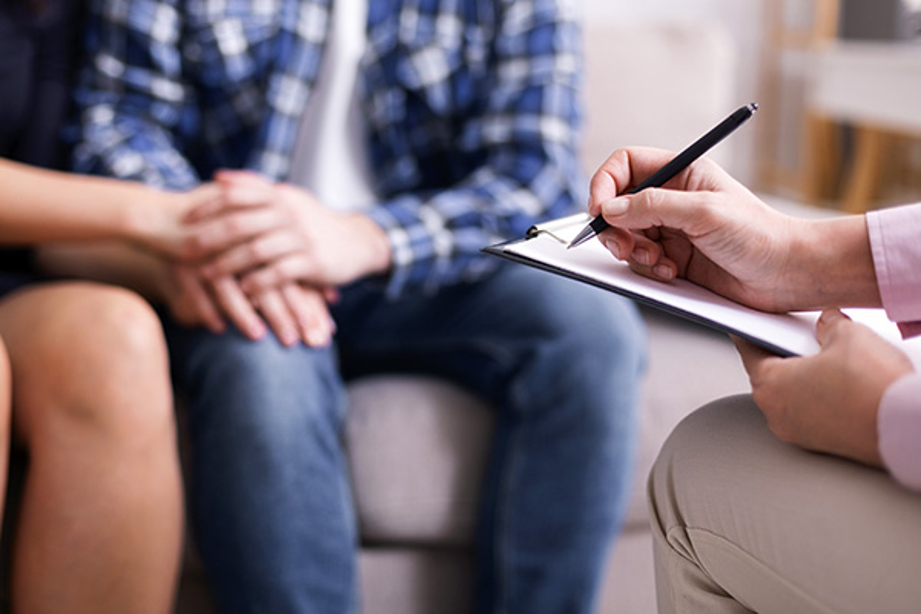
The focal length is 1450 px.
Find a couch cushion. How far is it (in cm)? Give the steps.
Position in the image: (416, 459)
Edges: (407, 375), (425, 544)
Apparent size = √((425 − 407)² + (544 − 375)²) = 170 px
Physical size ≈ 16.2 cm
Depth = focal length × physical size ÷ apparent size = 1450 × 16.2 ÷ 170 = 138.2 cm
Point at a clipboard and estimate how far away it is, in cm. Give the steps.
Position in the image: (673, 293)
Edges: (485, 247), (900, 343)
Apparent size = √((900 − 485)² + (343 − 247)²) = 426 px
Physical size ≈ 26.2 cm
Depth = focal length × physical size ÷ apparent size = 1450 × 26.2 ÷ 426 = 89.2 cm
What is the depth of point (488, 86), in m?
1.562
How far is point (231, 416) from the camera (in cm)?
126.4
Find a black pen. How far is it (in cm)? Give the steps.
Position in the image: (676, 165)
Edges: (568, 247), (757, 105)
Apparent size = √((757 − 568)² + (247 − 105)²) = 236 px
Physical size ≈ 14.8 cm
Depth = focal length × physical size ÷ apparent size = 1450 × 14.8 ÷ 236 = 90.9 cm
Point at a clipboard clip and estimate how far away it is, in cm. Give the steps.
Position in the image: (559, 226)
Edges: (528, 235), (590, 217)
Apparent size = √((590 − 528)² + (235 − 217)²) = 65 px
Physical size ≈ 4.2 cm
Depth = focal length × physical size ÷ apparent size = 1450 × 4.2 ÷ 65 = 93.7 cm
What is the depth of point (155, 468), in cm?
120.5
